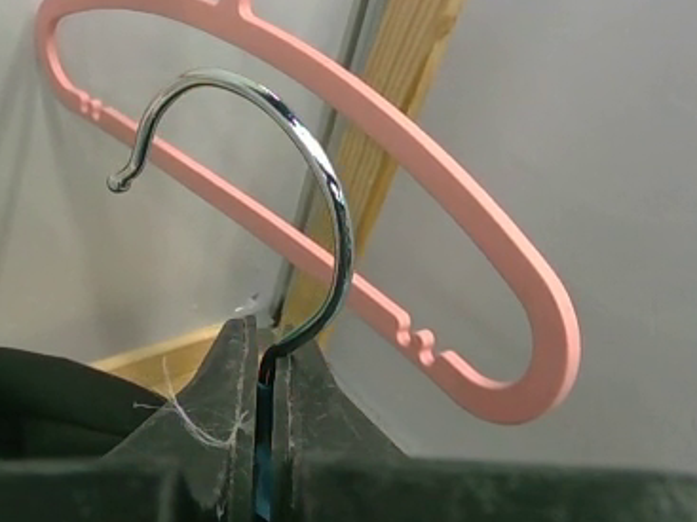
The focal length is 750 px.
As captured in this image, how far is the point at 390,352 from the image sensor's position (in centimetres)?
80.7

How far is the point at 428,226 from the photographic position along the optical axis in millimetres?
725

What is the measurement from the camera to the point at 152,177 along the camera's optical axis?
2.131 ft

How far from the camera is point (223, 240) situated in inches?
30.31

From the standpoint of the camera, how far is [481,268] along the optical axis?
690 millimetres

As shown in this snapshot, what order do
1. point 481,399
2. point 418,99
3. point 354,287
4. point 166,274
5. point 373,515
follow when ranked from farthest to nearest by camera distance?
point 166,274 → point 418,99 → point 354,287 → point 481,399 → point 373,515

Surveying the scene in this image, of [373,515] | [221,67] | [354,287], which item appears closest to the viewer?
[373,515]

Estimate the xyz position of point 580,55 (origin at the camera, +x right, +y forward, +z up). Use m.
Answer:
(0.172, 0.574, 0.154)

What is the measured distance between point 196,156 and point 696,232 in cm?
40.9

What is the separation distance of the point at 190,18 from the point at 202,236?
15.68 inches

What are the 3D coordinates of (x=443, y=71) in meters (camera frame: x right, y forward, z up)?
(0.082, 0.664, 0.167)

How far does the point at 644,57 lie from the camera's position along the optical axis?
1.776 feet

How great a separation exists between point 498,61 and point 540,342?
0.404 metres

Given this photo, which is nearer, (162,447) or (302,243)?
(162,447)

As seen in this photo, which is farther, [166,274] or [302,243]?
[166,274]

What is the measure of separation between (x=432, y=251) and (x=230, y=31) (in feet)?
1.371

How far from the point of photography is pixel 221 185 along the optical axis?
406mm

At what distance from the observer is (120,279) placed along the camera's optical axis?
0.705 m

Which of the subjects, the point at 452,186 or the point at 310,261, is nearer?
the point at 452,186

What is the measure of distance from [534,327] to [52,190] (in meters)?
0.445

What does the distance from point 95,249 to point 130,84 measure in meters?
0.165

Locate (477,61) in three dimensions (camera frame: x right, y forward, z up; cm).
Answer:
(10.7, 63.8, 16.8)

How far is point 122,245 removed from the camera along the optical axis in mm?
676
